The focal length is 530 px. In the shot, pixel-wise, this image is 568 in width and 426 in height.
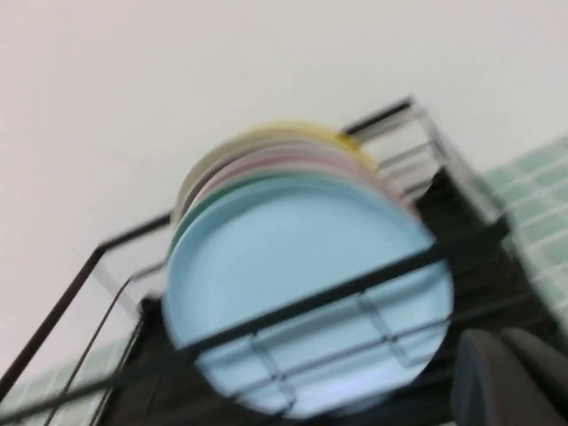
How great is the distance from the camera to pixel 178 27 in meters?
0.463

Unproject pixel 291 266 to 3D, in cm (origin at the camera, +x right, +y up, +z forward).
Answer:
(0.9, -2.9, 32.9)

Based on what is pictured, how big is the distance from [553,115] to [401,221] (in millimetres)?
293

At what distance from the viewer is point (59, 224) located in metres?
0.554

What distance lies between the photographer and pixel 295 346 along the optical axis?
0.353m

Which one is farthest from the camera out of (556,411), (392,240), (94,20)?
(94,20)

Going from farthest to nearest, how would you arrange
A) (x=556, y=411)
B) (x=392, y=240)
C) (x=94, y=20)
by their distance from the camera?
(x=94, y=20) > (x=392, y=240) > (x=556, y=411)

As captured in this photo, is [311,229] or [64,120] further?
[64,120]

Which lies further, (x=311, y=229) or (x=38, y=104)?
(x=38, y=104)

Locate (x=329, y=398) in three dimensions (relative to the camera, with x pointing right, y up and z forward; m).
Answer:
(0.036, -0.121, 0.364)

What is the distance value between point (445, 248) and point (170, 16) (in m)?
0.317

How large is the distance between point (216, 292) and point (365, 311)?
0.313ft

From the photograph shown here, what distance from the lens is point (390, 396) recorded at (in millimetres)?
362

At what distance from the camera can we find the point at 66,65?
47.7cm

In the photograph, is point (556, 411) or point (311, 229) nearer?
point (556, 411)

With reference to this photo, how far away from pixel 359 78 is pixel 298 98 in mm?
58

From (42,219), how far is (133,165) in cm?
11.7

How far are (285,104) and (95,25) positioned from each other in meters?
0.176

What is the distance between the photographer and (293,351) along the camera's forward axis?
356mm

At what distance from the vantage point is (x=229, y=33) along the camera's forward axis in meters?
0.465

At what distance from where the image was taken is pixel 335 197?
31.3 cm

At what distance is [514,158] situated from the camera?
52.7cm

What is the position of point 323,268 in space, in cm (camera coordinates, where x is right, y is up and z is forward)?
(2.8, -3.0, 32.5)
